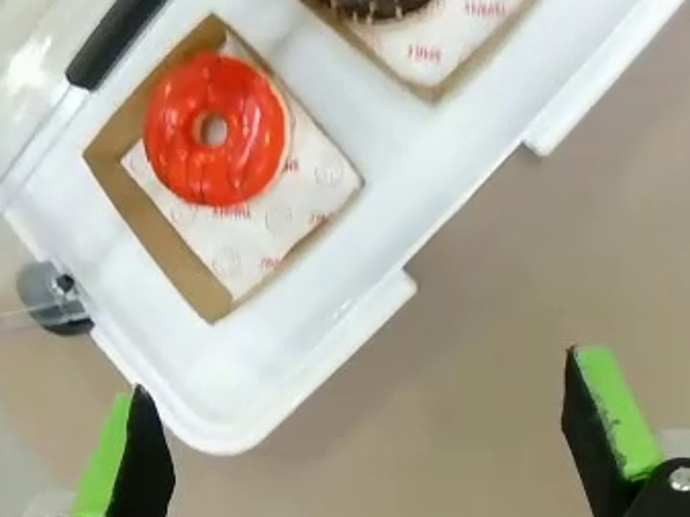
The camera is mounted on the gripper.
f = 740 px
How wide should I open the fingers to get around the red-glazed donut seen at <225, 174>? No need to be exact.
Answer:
87 millimetres
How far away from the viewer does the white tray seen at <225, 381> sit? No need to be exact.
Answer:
452 millimetres
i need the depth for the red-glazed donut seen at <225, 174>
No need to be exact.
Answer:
425 millimetres
